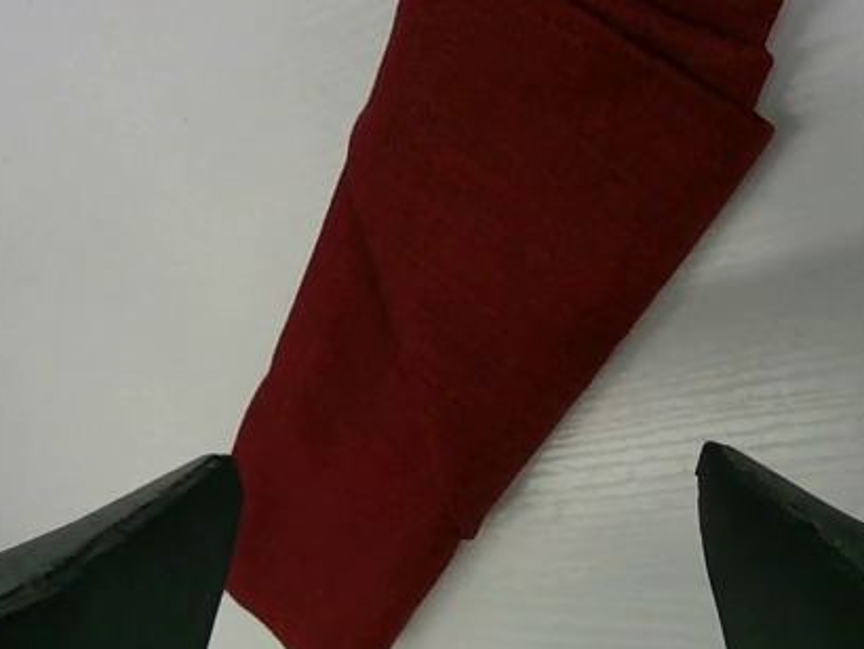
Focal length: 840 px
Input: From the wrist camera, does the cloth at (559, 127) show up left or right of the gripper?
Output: right
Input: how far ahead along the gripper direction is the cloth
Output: 3.4 in
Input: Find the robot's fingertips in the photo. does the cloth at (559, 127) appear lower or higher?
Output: higher
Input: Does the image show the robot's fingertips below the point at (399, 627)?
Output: no
